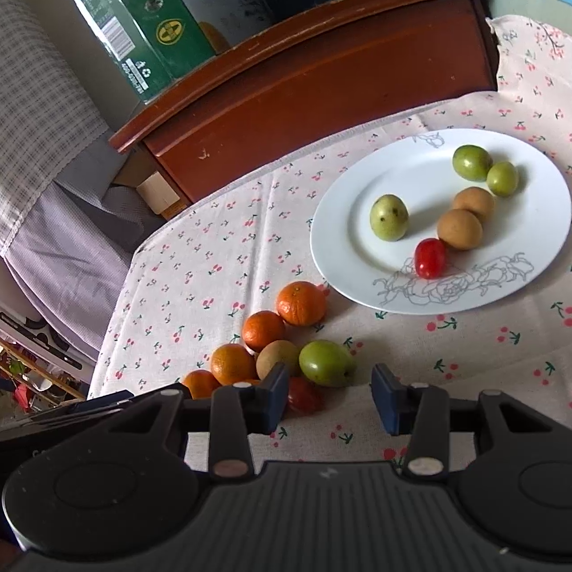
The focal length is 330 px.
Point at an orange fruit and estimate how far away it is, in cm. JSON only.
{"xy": [301, 303], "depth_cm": 21.4}
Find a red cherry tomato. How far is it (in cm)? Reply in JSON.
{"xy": [429, 255], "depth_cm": 19.2}
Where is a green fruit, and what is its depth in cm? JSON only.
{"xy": [471, 160], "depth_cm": 21.9}
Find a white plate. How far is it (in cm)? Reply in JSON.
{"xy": [526, 233], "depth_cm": 18.4}
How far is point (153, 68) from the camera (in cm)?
26.5
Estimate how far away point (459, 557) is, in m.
0.034
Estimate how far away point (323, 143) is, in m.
0.371
